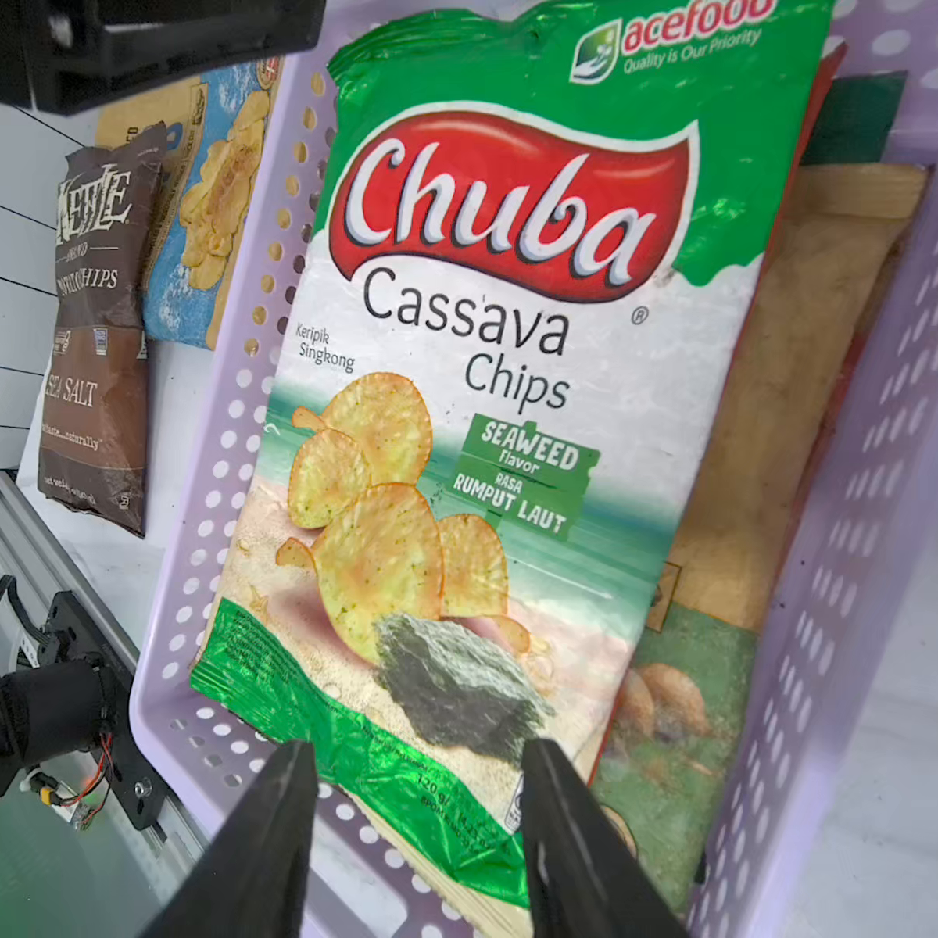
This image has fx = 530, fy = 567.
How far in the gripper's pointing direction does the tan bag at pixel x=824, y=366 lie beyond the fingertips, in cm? Around 10.1 cm
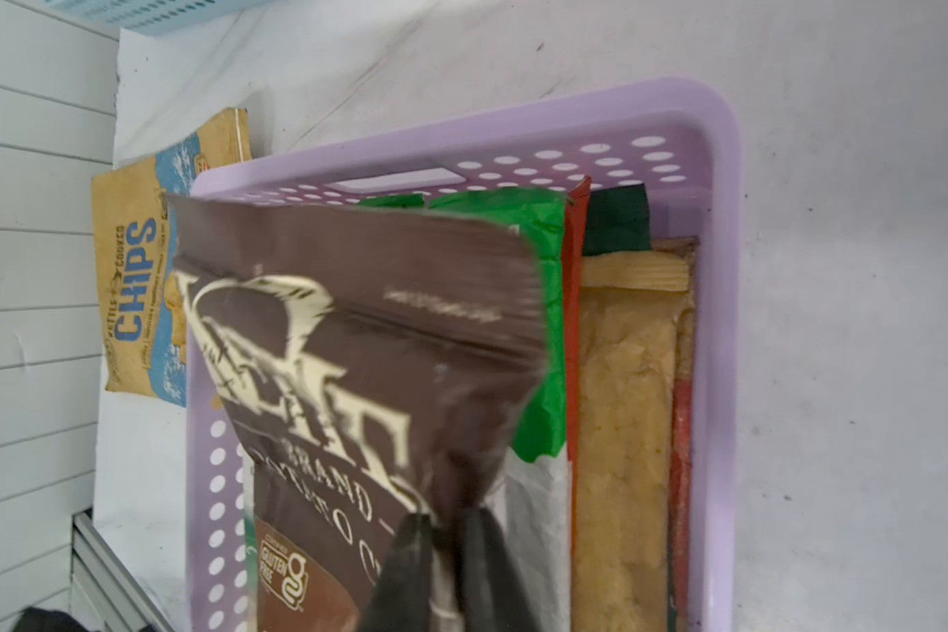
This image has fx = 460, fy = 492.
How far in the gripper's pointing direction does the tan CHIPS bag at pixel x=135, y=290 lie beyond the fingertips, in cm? Around 30.9 cm
